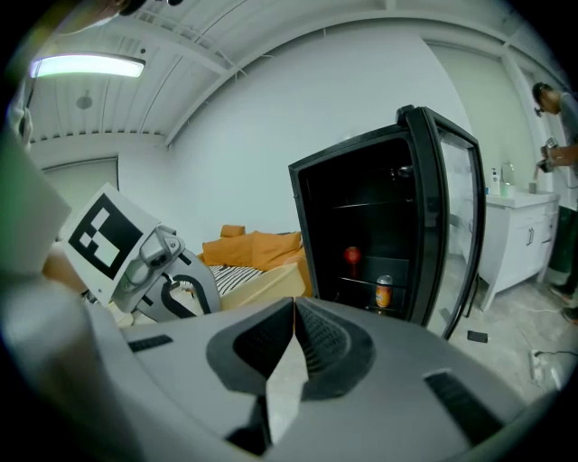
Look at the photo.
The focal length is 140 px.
point (264, 139) camera range (meters): 1.14
point (216, 136) camera range (meters): 1.37
point (384, 138) camera range (meters): 0.22
point (349, 122) camera range (meters): 0.82
point (181, 220) camera range (meters): 2.02
point (172, 191) camera range (meters): 2.03
point (209, 263) range from camera (meters): 1.57
true distance point (209, 263) to point (216, 136) (meters): 1.60
